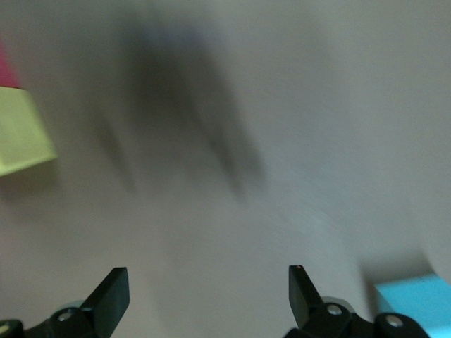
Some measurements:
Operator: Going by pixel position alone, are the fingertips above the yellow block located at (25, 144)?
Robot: no
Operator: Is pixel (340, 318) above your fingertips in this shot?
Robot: no
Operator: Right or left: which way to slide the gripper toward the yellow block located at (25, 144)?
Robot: left
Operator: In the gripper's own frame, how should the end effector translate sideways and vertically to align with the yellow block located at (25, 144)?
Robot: left: 0.159 m / up: 0.073 m
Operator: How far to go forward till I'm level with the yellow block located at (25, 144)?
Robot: 0.076 m
